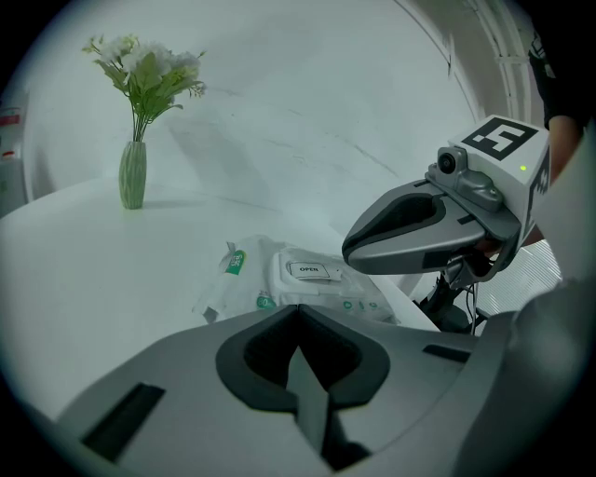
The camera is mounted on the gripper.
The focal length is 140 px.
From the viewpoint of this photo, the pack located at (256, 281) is 10.8 cm away.
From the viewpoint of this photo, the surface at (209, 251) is 19.2 cm away.
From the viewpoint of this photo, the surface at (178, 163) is 34.1 cm away.
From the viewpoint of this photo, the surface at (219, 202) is 39.0 cm away.
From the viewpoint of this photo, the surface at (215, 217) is 29.6 cm away.
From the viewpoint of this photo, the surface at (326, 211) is 58.0 cm away.
